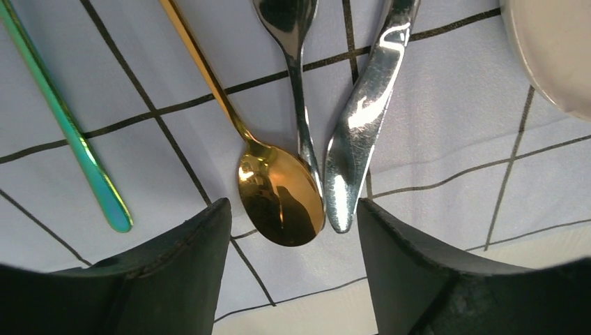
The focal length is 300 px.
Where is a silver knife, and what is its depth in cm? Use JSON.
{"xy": [359, 118], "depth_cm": 13.3}
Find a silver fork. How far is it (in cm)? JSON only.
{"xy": [298, 105], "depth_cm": 12.6}
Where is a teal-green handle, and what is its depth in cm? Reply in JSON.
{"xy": [70, 133], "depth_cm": 11.9}
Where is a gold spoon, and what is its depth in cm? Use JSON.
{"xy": [279, 199], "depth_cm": 14.5}
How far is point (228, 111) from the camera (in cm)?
12.2
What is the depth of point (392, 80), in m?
0.124
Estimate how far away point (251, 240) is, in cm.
17.6
